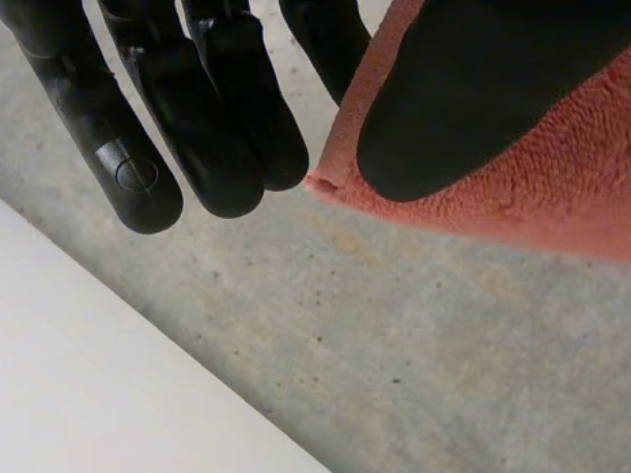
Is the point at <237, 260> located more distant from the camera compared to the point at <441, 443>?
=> yes
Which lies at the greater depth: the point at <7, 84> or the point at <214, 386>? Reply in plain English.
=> Out of the point at <7, 84> and the point at <214, 386>, the one further from the camera is the point at <7, 84>.
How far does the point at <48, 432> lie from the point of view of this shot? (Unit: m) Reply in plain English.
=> Along the camera's viewing axis, the point at <48, 432> is 0.528 m out.
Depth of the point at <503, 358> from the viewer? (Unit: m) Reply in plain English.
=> The point at <503, 358> has a depth from the camera of 0.534 m.
